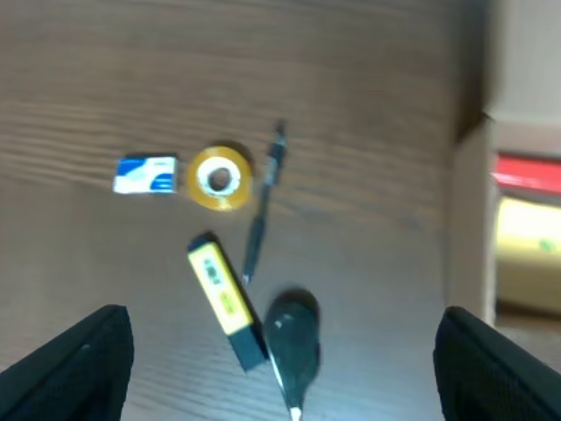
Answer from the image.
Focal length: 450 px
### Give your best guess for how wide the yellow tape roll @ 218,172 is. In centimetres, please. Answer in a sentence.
Measured across, the yellow tape roll @ 218,172 comes to 5 centimetres.

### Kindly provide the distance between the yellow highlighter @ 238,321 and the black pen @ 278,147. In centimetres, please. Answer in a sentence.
Measured in 3D, the distance from the yellow highlighter @ 238,321 to the black pen @ 278,147 is 15 centimetres.

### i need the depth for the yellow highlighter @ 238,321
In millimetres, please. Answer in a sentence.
The yellow highlighter @ 238,321 is at a depth of 372 millimetres.

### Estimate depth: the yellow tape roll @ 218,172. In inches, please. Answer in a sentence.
Measured from the camera, the yellow tape roll @ 218,172 is 16 inches away.

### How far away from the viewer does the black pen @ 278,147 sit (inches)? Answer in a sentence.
Along the camera's viewing axis, the black pen @ 278,147 is 16 inches out.

